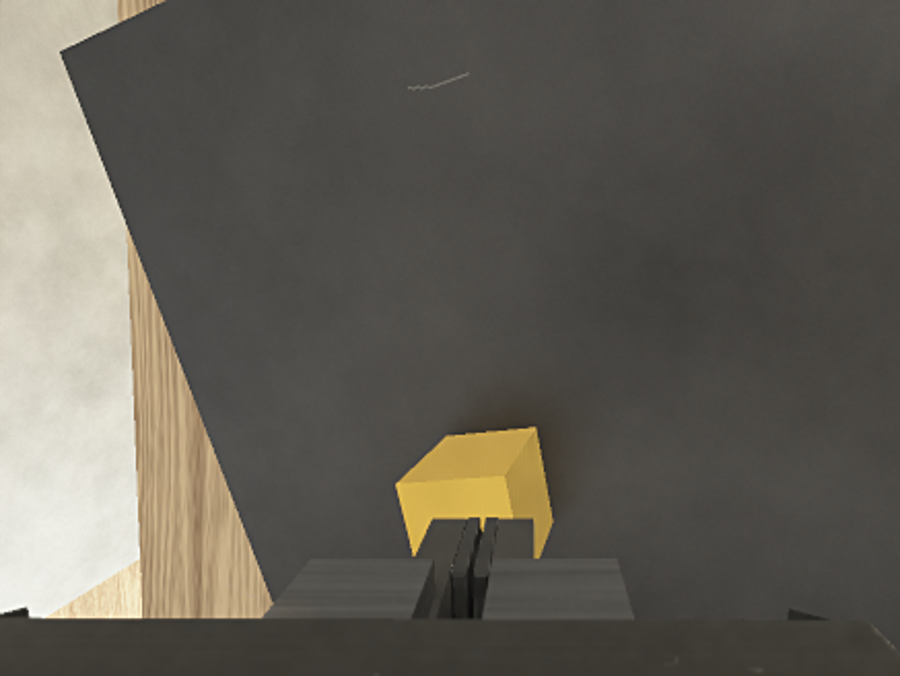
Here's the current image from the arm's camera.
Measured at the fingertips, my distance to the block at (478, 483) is 7.2 centimeters.
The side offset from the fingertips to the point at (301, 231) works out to 8.0 centimeters left.
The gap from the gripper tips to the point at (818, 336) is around 13.9 centimeters.
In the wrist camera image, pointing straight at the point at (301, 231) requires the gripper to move up.
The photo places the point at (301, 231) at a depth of 21.3 centimeters.
